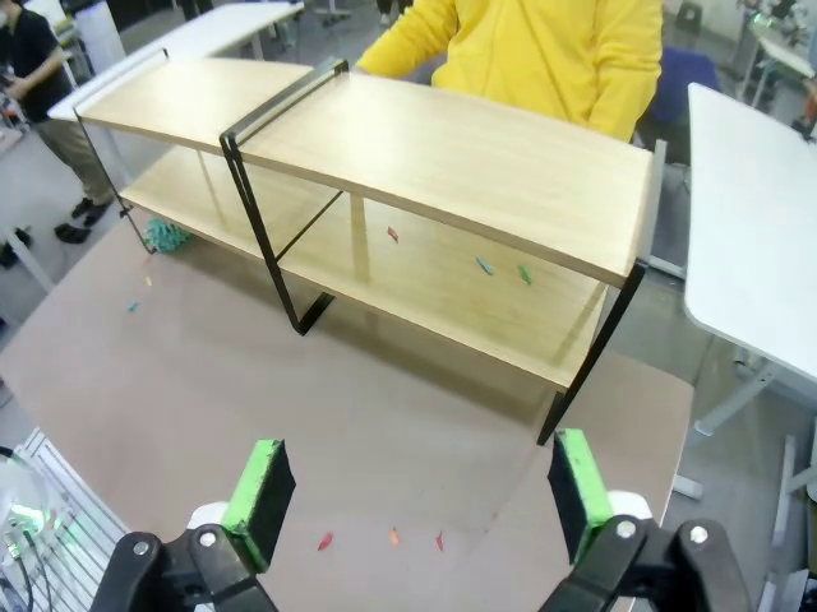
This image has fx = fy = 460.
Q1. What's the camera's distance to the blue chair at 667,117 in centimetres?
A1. 154.9 centimetres.

